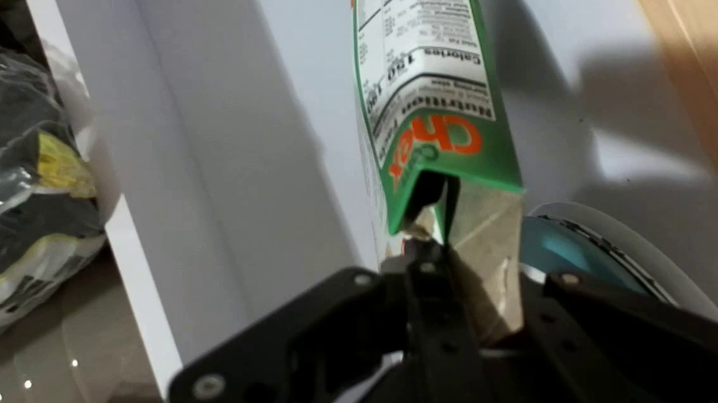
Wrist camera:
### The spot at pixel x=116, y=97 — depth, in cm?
31.0 centimeters

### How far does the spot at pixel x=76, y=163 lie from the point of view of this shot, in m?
0.240 meters

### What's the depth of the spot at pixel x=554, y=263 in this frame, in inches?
13.3 inches

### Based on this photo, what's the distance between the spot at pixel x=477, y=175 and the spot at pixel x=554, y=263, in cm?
26.1 centimeters

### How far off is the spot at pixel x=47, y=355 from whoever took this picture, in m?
0.317 meters

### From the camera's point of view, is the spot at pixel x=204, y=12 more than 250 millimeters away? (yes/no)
Yes

